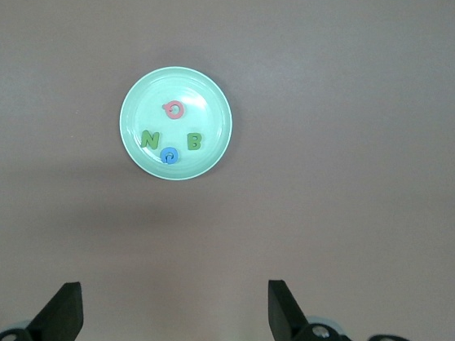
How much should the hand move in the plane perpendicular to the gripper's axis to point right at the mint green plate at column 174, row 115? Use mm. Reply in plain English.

23 mm to the left and 114 mm up, then it's aligned.

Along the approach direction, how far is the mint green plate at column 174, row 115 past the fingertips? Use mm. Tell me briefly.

Approximately 426 mm.

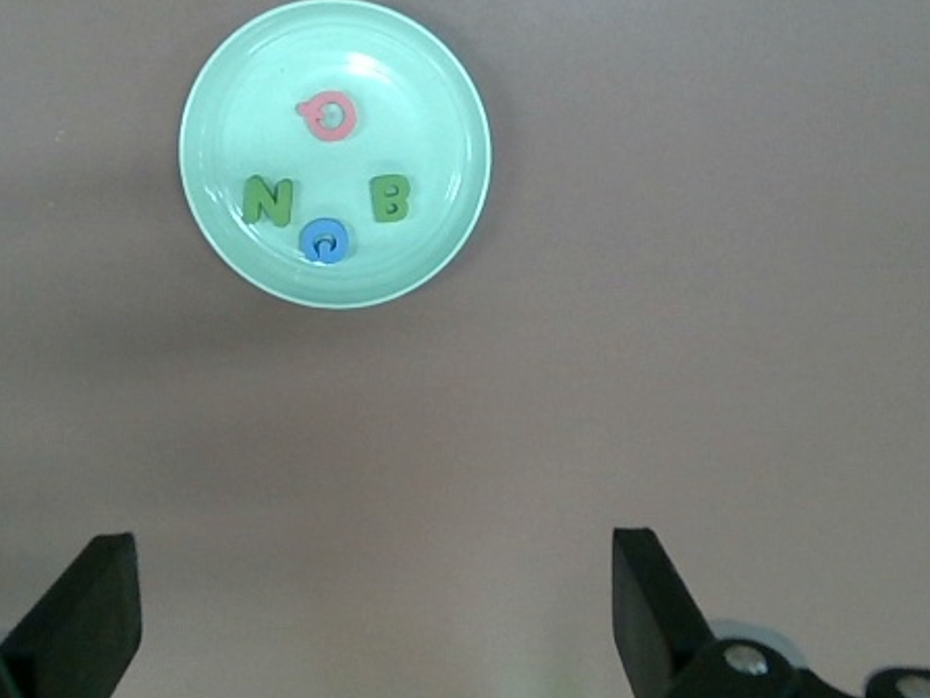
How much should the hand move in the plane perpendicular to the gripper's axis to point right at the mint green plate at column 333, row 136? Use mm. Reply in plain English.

48 mm to the left and 93 mm up, then it's aligned.

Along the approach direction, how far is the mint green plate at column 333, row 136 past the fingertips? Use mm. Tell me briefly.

Approximately 378 mm.

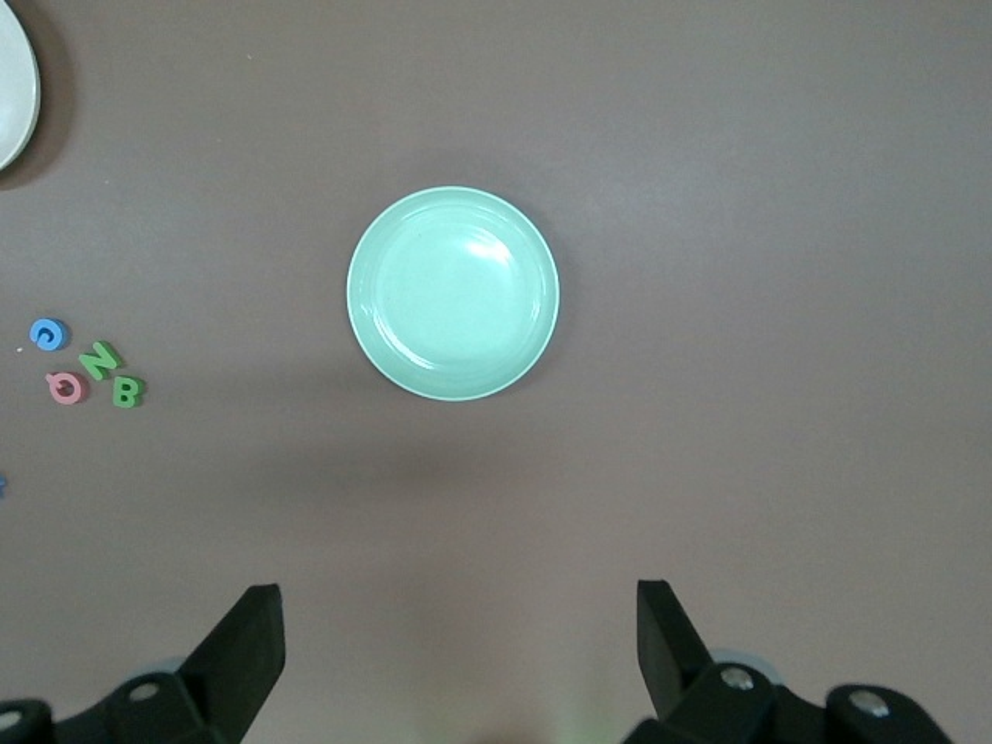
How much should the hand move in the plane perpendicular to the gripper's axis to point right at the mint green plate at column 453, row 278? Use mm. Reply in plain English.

30 mm to the left and 103 mm up, then it's aligned.

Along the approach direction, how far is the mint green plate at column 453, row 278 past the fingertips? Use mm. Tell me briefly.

Approximately 429 mm.

